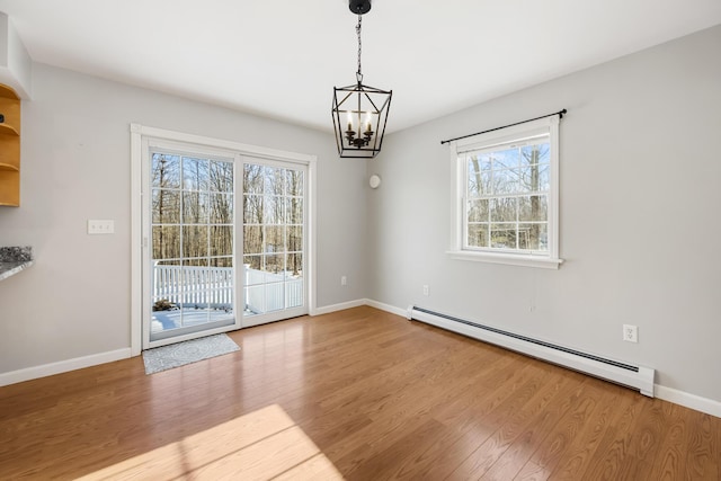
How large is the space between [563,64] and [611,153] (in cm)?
82

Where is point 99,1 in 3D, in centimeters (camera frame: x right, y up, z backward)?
(-156, 143, -184)

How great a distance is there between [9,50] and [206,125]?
56.9 inches

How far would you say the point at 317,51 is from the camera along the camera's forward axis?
2.35 m

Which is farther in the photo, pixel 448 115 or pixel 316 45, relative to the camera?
pixel 448 115

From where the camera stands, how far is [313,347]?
3139 millimetres

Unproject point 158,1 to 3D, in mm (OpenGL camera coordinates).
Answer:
(-1206, 1424, -1833)

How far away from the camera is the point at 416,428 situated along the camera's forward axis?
1.89 metres

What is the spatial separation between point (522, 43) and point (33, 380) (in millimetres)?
4579

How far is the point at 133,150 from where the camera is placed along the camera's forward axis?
2859 millimetres

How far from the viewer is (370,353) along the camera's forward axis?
300 centimetres

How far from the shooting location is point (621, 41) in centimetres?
221

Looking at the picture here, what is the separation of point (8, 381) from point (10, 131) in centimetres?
191

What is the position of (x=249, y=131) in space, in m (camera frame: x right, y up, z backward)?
(-1.30, 1.28, -3.59)

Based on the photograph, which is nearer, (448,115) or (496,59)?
(496,59)

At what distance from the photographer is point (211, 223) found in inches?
135

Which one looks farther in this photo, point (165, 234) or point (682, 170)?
point (165, 234)

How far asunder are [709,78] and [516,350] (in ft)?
8.19

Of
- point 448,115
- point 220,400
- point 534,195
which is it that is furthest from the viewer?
point 448,115

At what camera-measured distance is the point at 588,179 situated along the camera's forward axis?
2570 mm

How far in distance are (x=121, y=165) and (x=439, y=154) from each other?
10.8 ft

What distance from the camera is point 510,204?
316cm

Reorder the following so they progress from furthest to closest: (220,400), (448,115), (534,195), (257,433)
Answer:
(448,115) → (534,195) → (220,400) → (257,433)
